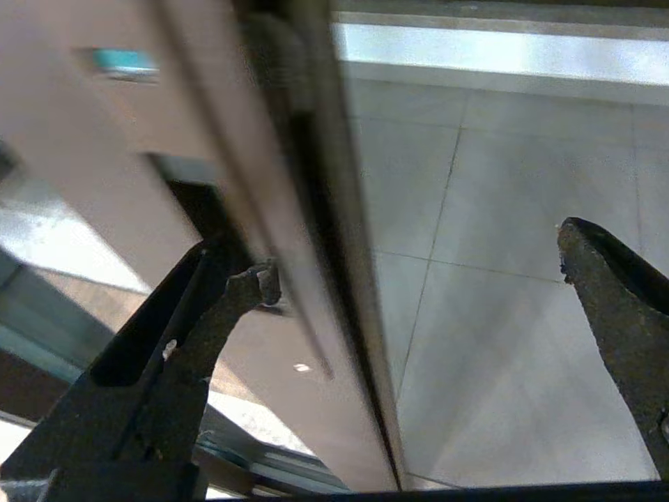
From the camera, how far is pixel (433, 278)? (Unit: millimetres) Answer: Somewhere near 1398 millimetres.
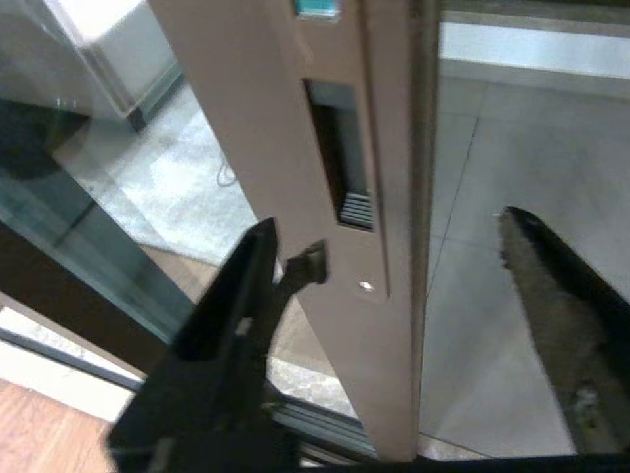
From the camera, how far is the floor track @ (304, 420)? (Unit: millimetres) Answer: Somewhere near 1187 millimetres.
